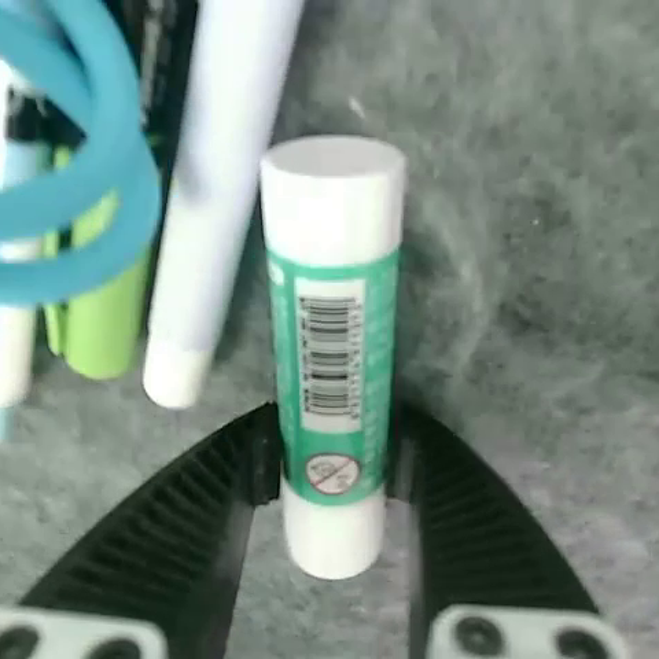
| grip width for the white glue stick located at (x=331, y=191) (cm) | 1.9 |
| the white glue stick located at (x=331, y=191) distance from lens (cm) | 8.0 |
